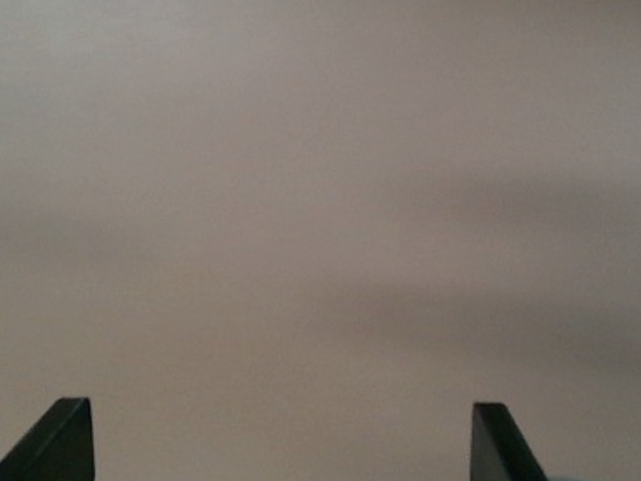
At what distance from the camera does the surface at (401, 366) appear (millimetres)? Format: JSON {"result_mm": 452}
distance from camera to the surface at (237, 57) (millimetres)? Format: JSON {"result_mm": 409}
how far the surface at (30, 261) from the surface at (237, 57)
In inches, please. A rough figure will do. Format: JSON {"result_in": 8}
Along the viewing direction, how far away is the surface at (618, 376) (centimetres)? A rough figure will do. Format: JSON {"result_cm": 44}
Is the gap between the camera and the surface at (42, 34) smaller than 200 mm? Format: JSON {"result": false}
